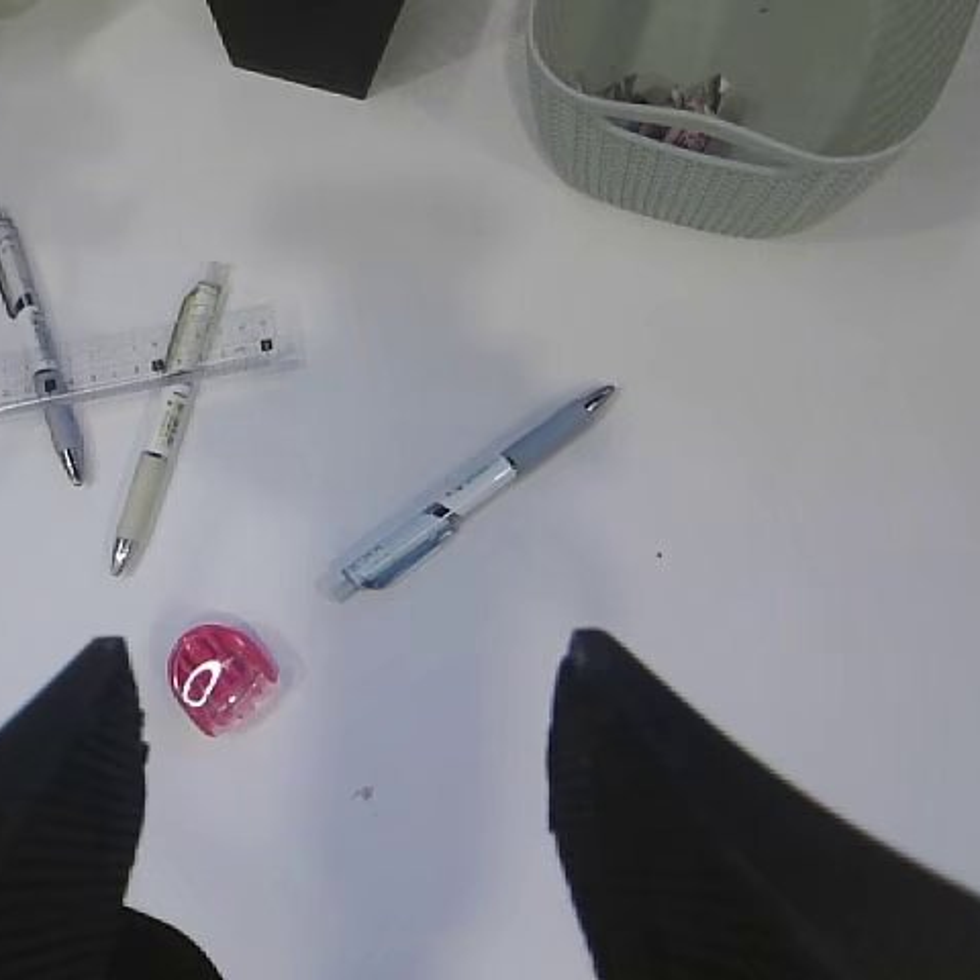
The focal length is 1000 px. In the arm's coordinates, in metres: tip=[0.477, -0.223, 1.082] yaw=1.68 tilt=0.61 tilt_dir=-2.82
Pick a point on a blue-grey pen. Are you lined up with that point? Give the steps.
Blue-grey pen: at (401, 550)
Where the gripper would land if it went straight down: (432, 632)
Gap right in the image ≈ -0.012 m
Gap up in the image ≈ 0.034 m
Image right, in the arm's axes = (cos(yaw), sin(yaw)) = (cos(1.68), sin(1.68)) = (-0.109, 0.994)
Image up, in the arm's axes = (-sin(yaw), cos(yaw)) = (-0.994, -0.109)
Move = gap right × image right + gap up × image up = -0.012 × (-0.109, 0.994) + 0.034 × (-0.994, -0.109) = (-0.032, -0.016) m
New position = tip + move = (0.477, -0.223) + (-0.032, -0.016) = (0.445, -0.239) m
Distance to move = √((-0.032)² + (-0.016)²) = 0.036 m
Lined up (within 0.02 m)? 0.036 ≥ 0.02, so no
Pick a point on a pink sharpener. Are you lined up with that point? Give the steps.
Pink sharpener: at (225, 674)
Where the gripper would land if it went straight down: (432, 632)
Gap right in the image ≈ -0.083 m
Gap up in the image ≈ -0.015 m
Image right, in the arm's axes = (cos(yaw), sin(yaw)) = (cos(1.68), sin(1.68)) = (-0.109, 0.994)
Image up, in the arm's axes = (-sin(yaw), cos(yaw)) = (-0.994, -0.109)
Move = gap right × image right + gap up × image up = -0.083 × (-0.109, 0.994) + (-0.015) × (-0.994, -0.109) = (0.024, -0.081) m
New position = tip + move = (0.477, -0.223) + (0.024, -0.081) = (0.501, -0.304) m
Distance to move = √(0.024² + (-0.081)²) = 0.084 m
Lined up (within 0.02 m)? 0.084 ≥ 0.02, so no
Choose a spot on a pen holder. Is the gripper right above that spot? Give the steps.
Pen holder: at (311, 41)
Where the gripper would land if it went straight down: (432, 632)
Gap right in the image ≈ -0.048 m
Gap up in the image ≈ 0.264 m
Image right, in the arm's axes = (cos(yaw), sin(yaw)) = (cos(1.68), sin(1.68)) = (-0.109, 0.994)
Image up, in the arm's axes = (-sin(yaw), cos(yaw)) = (-0.994, -0.109)
Move = gap right × image right + gap up × image up = -0.048 × (-0.109, 0.994) + 0.264 × (-0.994, -0.109) = (-0.257, -0.076) m
New position = tip + move = (0.477, -0.223) + (-0.257, -0.076) = (0.220, -0.299) m
Distance to move = √((-0.257)² + (-0.076)²) = 0.268 m
Lined up (within 0.02 m)? 0.268 ≥ 0.02, so no
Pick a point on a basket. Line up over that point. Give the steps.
Basket: at (838, 80)
Where the gripper would land if it went straight down: (432, 632)
Gap right in the image ≈ 0.184 m
Gap up in the image ≈ 0.238 m
Image right, in the arm's axes = (cos(yaw), sin(yaw)) = (cos(1.68), sin(1.68)) = (-0.109, 0.994)
Image up, in the arm's axes = (-sin(yaw), cos(yaw)) = (-0.994, -0.109)
Move = gap right × image right + gap up × image up = 0.184 × (-0.109, 0.994) + 0.238 × (-0.994, -0.109) = (-0.257, 0.157) m
New position = tip + move = (0.477, -0.223) + (-0.257, 0.157) = (0.220, -0.066) m
Distance to move = √((-0.257)² + 0.157²) = 0.301 m
Already lined up (within 0.02 m)? 0.301 ≥ 0.02, so no
